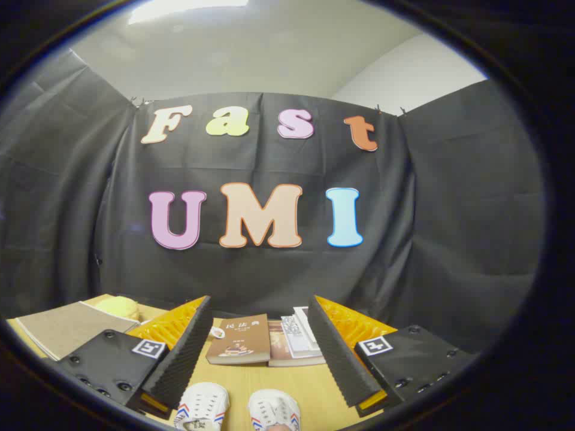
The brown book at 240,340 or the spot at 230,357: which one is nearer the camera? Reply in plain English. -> Of the brown book at 240,340 and the spot at 230,357, the lower depth value goes to the spot at 230,357.
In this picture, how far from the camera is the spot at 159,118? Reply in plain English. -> The range from the camera to the spot at 159,118 is 951 millimeters.
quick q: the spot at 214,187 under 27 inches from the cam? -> no
